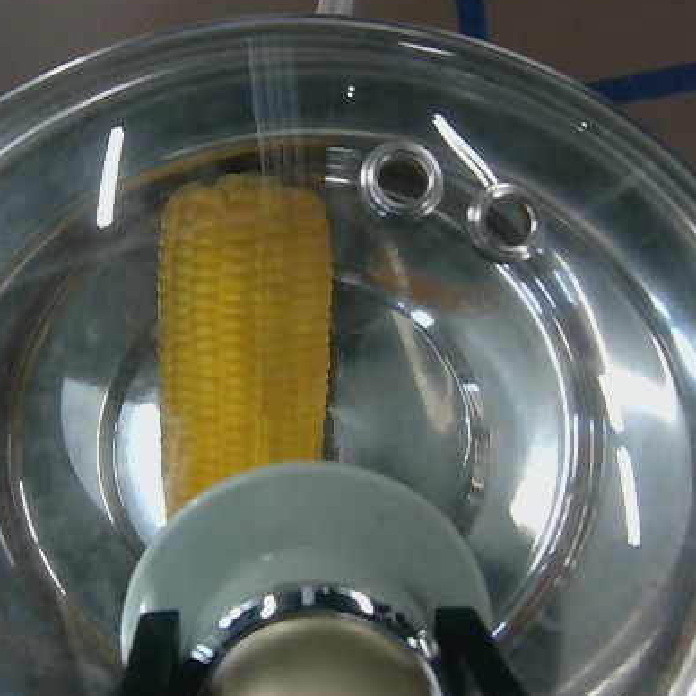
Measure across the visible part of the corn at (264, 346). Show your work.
Actual span: about 4.9 cm
Endpoints: (158, 346), (327, 346)
Span in the image = 327 - 158 = 169 px
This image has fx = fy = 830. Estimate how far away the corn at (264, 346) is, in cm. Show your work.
Distance from the camera = focal length * actual span / span in the image = 830 * 4.9 / 169 = 24.1 cm
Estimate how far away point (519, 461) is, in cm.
27.4
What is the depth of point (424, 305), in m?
0.271
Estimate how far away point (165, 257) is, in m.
0.236
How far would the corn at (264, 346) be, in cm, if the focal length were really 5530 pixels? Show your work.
Distance from the camera = focal length * actual span / span in the image = 5530 * 4.9 / 169 = 160.3 cm
